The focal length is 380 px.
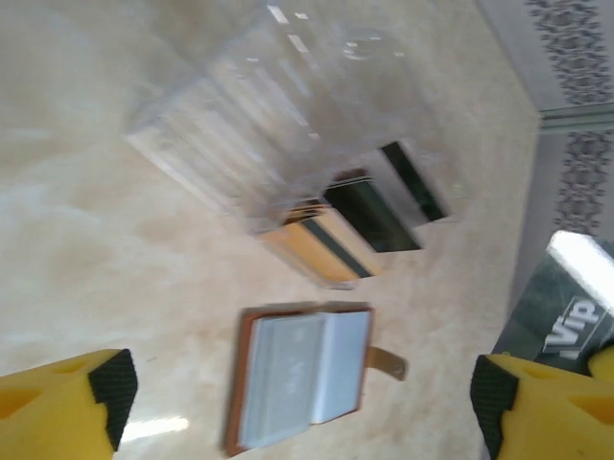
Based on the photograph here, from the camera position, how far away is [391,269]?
40.1cm

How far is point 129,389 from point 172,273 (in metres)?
0.14

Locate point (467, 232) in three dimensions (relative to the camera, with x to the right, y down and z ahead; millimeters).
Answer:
(237, -1, 534)

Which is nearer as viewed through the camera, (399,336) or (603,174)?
(399,336)

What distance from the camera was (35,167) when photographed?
174mm

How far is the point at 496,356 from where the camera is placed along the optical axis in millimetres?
87

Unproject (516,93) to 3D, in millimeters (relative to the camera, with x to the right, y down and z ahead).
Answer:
(358, -232, 619)

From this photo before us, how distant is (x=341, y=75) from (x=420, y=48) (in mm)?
141

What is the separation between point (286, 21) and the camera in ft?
0.88

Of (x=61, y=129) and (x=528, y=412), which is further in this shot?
(x=61, y=129)

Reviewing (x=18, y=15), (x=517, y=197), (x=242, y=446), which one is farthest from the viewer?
(x=517, y=197)

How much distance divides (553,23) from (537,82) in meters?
0.15

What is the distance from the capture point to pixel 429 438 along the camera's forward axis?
1.695 ft

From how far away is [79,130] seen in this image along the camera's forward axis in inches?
7.30

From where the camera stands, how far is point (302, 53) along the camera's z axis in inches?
11.09

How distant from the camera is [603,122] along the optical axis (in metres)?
0.70

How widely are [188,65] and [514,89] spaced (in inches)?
23.04

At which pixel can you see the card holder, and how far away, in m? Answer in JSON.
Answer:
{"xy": [277, 105], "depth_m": 0.270}
